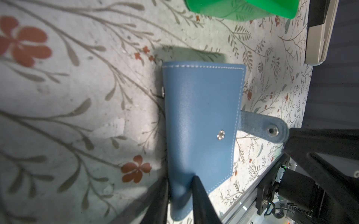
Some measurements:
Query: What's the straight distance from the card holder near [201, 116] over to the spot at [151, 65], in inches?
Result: 1.7 in.
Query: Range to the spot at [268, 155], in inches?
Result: 10.2 in.
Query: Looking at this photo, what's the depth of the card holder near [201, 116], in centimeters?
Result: 8.4 cm.
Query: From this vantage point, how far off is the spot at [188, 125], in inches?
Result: 3.1 in.
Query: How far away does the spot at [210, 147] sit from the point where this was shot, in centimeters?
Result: 9.7 cm.
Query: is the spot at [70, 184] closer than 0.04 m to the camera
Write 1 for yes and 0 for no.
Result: 0
